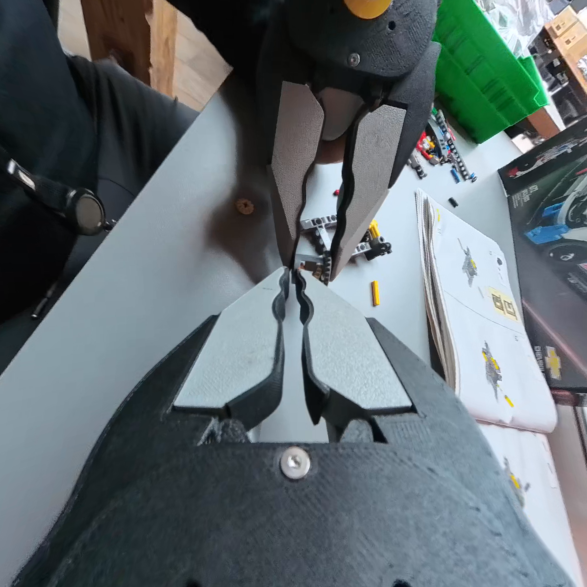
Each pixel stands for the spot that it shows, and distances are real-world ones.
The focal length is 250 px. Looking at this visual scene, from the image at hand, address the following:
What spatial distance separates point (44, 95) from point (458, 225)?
0.431 m

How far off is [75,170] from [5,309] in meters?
0.112

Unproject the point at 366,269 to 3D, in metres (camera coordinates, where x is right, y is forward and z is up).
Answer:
(0.068, 0.229, 0.022)

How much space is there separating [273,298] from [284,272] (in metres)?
0.025

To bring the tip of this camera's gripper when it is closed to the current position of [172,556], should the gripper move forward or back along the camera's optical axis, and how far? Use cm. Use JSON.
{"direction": "back", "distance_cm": 11.4}

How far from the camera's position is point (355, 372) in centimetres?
7.4

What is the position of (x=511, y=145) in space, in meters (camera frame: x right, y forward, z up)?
(0.562, 0.635, 0.381)

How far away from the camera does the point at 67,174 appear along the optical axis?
7.06 inches

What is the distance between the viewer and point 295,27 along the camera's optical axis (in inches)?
4.68

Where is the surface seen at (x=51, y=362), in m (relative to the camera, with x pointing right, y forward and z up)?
(-0.107, 0.109, -0.030)

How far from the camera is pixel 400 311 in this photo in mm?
233

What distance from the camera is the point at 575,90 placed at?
212.7 centimetres

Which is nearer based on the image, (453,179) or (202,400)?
(202,400)

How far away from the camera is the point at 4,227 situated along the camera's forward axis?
0.141 m

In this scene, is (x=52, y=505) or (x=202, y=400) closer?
(x=202, y=400)

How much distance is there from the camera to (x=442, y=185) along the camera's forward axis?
0.365 meters

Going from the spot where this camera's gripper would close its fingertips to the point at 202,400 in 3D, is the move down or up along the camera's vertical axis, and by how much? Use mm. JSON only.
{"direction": "down", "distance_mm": 42}

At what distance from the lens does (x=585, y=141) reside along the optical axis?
1.330 ft

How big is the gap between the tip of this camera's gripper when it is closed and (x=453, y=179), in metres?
0.387

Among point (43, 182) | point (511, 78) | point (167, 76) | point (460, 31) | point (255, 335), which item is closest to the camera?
point (255, 335)

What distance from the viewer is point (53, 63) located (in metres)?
0.160

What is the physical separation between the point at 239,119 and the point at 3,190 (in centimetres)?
16.2

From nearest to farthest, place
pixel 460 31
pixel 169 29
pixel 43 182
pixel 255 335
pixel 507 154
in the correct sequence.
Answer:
pixel 255 335, pixel 43 182, pixel 460 31, pixel 507 154, pixel 169 29

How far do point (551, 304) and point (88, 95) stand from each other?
24.41 inches

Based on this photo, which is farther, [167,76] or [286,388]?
[167,76]

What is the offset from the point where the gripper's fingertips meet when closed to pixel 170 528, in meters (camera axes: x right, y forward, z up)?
(-0.020, -0.111, -0.053)

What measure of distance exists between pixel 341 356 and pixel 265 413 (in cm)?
2.9
